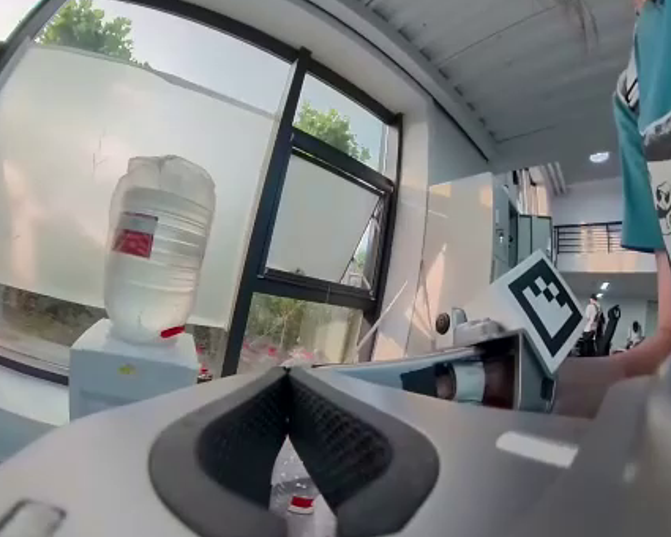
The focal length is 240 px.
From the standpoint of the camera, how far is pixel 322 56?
4.130ft

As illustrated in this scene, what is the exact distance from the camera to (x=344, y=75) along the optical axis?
4.642ft

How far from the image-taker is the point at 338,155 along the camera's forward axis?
1.38 metres

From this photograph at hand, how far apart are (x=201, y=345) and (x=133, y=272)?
798 millimetres

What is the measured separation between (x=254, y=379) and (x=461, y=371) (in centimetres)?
11.8

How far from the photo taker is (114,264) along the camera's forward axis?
396 mm

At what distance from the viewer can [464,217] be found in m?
1.26

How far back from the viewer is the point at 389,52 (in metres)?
1.27

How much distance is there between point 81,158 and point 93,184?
5.77 inches

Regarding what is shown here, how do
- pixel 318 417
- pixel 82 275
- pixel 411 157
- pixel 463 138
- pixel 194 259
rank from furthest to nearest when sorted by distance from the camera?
pixel 463 138 > pixel 411 157 > pixel 82 275 > pixel 194 259 > pixel 318 417

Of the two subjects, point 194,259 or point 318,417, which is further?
point 194,259

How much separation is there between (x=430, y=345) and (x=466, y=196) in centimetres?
83.2

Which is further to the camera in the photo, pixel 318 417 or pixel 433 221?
pixel 433 221

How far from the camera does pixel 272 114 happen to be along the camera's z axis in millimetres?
1181

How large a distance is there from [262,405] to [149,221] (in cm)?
52.8

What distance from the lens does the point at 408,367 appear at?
13.4 cm

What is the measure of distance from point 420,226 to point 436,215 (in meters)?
0.12

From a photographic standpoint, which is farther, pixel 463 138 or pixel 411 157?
pixel 463 138

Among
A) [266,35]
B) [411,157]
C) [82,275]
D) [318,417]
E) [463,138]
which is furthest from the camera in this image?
[463,138]

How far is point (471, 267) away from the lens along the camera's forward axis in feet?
3.92

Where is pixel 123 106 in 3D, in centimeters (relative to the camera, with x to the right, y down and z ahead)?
(-96.9, -78.7, 71.0)

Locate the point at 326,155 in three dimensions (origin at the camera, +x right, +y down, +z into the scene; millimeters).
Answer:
(-39, -663, 1324)

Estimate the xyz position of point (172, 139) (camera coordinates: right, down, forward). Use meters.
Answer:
(-0.755, -0.627, 0.878)
